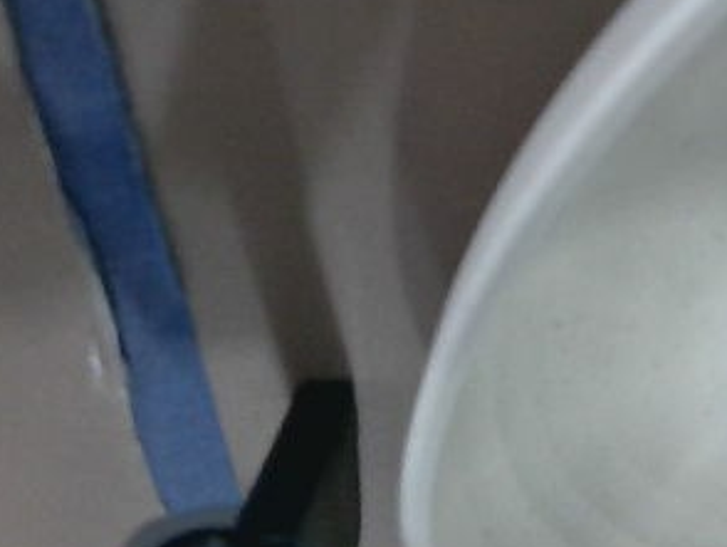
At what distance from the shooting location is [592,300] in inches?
5.22

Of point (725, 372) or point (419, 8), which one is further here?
point (725, 372)

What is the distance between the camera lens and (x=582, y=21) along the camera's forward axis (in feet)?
0.37

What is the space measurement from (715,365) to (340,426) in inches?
1.92

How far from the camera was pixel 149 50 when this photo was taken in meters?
0.11

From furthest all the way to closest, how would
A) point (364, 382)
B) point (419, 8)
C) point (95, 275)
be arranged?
1. point (364, 382)
2. point (95, 275)
3. point (419, 8)

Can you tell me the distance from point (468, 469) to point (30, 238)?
5.8 cm

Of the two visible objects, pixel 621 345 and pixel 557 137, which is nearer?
pixel 557 137

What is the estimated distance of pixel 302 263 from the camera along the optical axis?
134mm

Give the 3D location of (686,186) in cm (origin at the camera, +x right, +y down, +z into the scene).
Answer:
(3.5, -0.9, 12.3)

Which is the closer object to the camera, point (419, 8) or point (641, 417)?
point (419, 8)

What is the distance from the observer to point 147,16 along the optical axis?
0.11m

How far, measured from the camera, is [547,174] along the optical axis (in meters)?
0.12

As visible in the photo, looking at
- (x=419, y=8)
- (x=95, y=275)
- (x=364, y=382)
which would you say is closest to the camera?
(x=419, y=8)

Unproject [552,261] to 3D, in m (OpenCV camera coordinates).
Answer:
(0.021, -0.001, 0.126)

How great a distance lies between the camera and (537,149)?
0.12 m

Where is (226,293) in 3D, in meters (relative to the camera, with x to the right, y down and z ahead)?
(-0.015, 0.002, 0.136)

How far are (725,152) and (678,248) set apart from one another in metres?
0.01

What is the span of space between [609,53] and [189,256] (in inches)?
2.01

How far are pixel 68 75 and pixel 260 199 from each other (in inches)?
0.97

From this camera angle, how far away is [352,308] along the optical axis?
14.1 cm

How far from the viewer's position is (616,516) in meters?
0.17

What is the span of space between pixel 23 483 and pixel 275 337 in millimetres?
39
